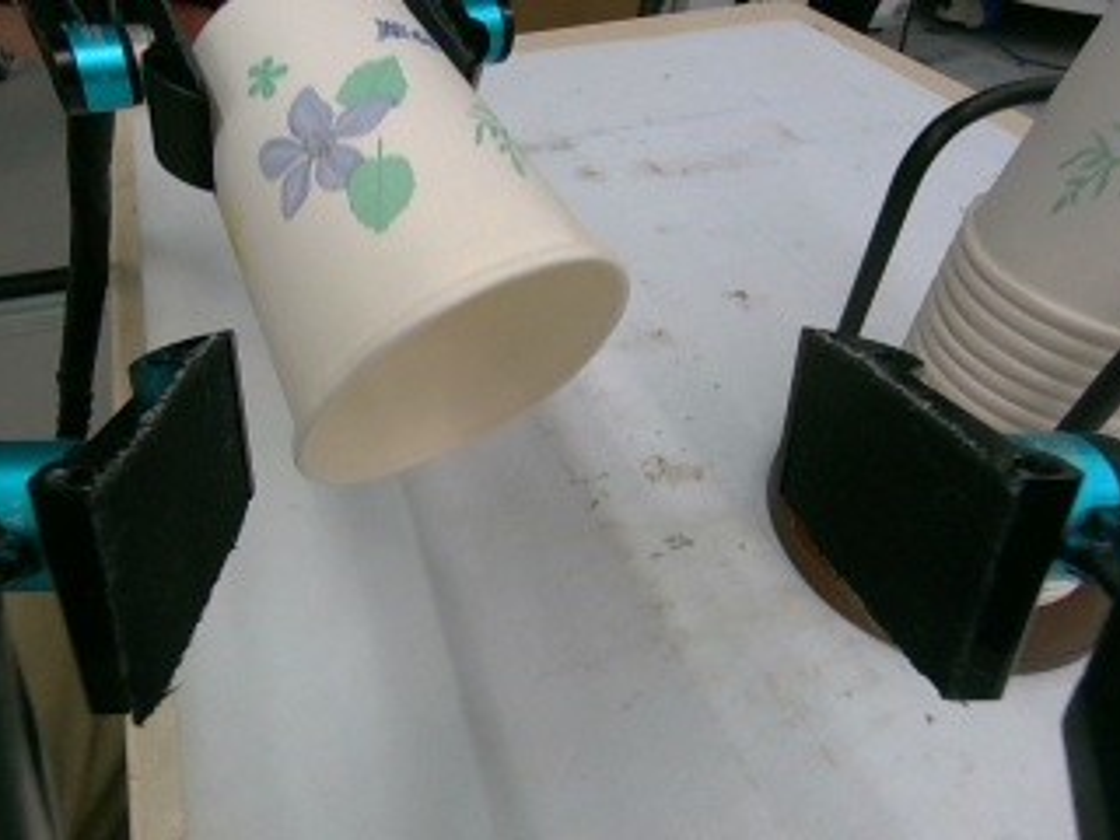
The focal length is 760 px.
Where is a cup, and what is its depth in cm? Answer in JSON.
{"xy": [435, 288], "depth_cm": 10.8}
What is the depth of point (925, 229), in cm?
38.1
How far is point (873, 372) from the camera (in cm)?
8.9
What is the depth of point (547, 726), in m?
0.209
